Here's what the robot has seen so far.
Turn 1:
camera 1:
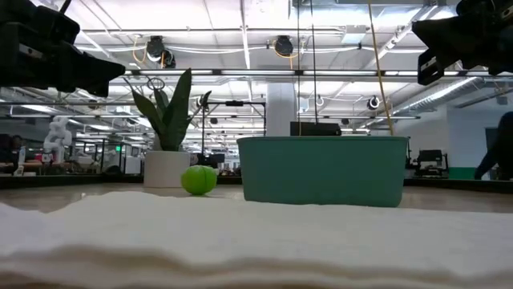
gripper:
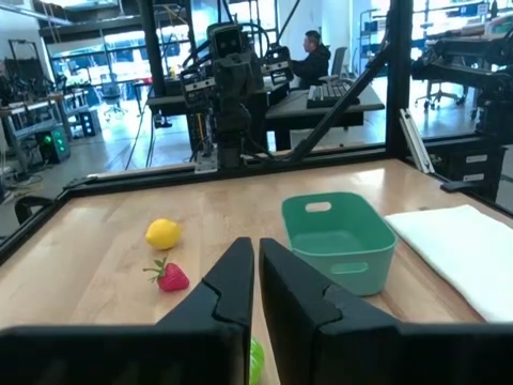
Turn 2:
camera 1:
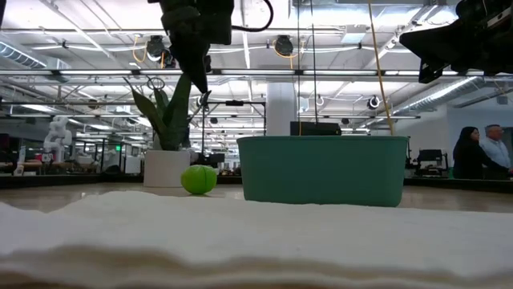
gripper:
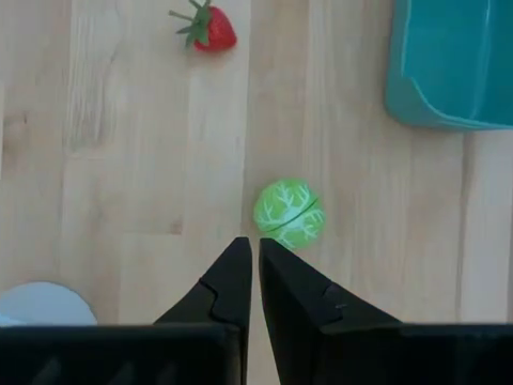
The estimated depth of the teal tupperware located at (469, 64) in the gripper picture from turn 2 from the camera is 0.305 m.
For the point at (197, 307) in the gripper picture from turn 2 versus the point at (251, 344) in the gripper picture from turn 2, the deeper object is the point at (251, 344) in the gripper picture from turn 2.
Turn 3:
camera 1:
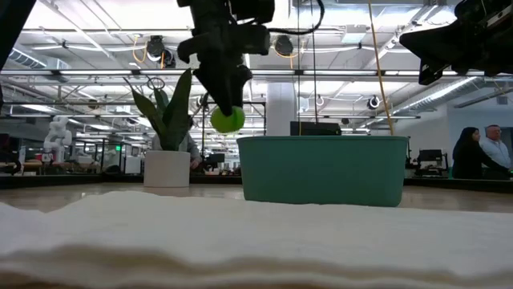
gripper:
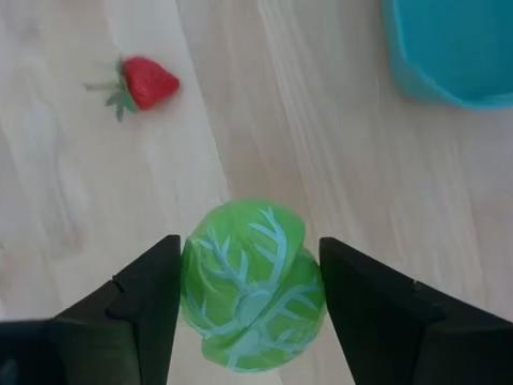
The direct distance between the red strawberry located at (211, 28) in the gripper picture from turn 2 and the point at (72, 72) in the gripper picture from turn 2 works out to 0.113 m.
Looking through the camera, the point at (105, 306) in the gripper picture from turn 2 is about 0.260 m away.
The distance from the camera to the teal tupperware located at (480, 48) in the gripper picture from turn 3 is 0.208 m.
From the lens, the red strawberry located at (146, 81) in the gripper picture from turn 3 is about 0.192 m away.
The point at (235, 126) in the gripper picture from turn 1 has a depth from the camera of 0.711 m.
